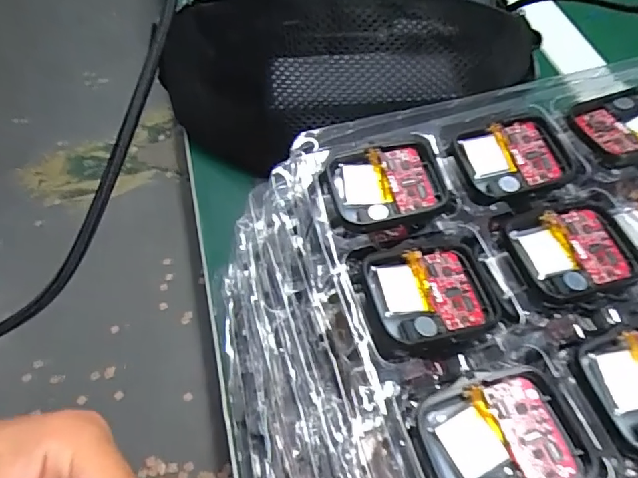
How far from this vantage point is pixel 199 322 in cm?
105.3

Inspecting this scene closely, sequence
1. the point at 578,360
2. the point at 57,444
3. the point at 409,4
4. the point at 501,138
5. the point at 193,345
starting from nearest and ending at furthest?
the point at 578,360 → the point at 57,444 → the point at 501,138 → the point at 409,4 → the point at 193,345

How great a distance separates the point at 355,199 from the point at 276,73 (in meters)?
0.147

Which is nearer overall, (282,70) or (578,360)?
(578,360)

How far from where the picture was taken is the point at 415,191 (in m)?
0.197

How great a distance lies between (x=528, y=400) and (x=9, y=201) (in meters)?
1.316

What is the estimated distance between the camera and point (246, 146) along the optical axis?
349 millimetres

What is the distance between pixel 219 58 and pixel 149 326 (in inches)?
32.62

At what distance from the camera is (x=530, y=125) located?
216 millimetres

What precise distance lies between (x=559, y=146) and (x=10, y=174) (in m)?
1.321

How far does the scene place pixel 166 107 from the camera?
1.308 meters

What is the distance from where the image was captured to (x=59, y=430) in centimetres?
19.3

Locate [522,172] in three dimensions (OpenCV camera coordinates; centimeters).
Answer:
(8.3, -2.7, 20.7)

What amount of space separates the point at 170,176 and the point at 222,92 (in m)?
0.946

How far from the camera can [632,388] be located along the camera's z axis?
15.9 centimetres

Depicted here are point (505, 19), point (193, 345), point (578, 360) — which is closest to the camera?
point (578, 360)

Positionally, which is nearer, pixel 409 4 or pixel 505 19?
pixel 409 4

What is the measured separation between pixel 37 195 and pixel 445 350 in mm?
1269

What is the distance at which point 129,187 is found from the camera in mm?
1259

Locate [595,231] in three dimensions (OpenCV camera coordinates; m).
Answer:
(0.103, -0.003, 0.189)

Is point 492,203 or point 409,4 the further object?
point 409,4

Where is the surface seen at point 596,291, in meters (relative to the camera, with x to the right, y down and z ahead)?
(0.096, 0.018, 0.175)

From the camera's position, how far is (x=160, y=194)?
1.252m
